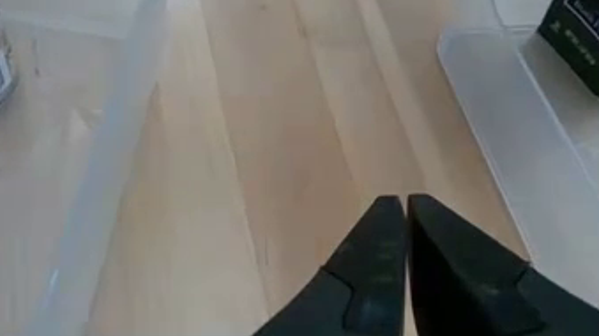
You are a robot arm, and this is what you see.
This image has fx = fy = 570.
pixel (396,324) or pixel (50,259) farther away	Pixel (50,259)
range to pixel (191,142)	24 centimetres
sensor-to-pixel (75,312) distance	20 centimetres
